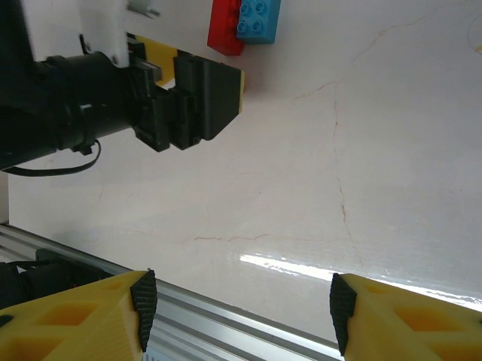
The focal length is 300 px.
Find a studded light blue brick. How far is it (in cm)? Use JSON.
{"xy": [258, 14], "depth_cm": 26.4}
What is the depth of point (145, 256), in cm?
39.0
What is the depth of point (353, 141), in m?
0.245
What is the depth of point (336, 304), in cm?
8.9
